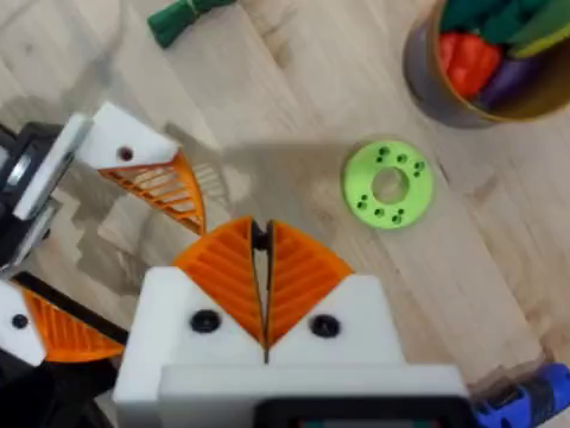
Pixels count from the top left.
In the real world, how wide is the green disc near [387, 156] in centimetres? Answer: 8.9 cm
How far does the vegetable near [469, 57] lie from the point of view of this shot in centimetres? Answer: 37.2 cm
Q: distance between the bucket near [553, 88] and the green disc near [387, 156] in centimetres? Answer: 14.7 cm
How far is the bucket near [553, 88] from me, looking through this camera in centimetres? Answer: 37.2 cm
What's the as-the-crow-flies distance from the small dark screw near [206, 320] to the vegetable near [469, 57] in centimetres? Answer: 34.7 cm
